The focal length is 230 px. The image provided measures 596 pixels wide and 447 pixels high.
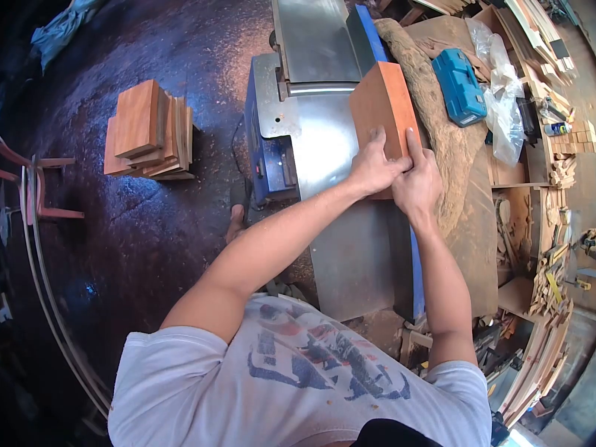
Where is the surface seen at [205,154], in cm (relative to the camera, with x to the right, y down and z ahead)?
(-52.9, -38.9, 119.2)

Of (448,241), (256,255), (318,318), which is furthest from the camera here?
(448,241)

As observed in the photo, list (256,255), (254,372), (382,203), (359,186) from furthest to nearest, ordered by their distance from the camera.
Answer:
(382,203) > (359,186) > (256,255) > (254,372)

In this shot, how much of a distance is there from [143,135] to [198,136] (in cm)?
63.8

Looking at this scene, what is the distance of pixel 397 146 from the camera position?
1.189ft

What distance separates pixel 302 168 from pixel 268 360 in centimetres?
40.8

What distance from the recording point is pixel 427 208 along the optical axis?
12.72 inches

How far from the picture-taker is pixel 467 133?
1024mm

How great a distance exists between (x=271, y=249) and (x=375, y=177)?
0.19 meters

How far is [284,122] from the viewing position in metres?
0.49

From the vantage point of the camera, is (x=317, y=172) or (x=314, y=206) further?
(x=317, y=172)

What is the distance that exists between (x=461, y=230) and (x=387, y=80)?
4.388ft

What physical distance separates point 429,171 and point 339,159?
0.809ft

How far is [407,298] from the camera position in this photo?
509 millimetres

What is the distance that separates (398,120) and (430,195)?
147 mm

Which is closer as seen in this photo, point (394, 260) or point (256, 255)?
point (256, 255)

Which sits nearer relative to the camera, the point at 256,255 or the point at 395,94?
the point at 256,255

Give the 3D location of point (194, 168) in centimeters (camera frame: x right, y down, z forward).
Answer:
(-60.8, -31.4, 121.9)

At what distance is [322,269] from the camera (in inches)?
21.22

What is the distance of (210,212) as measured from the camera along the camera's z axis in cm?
121.6

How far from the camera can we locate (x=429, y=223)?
32.1 centimetres

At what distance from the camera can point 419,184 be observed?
320 millimetres

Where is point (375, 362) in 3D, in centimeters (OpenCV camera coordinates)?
(9.5, 17.8, 24.1)
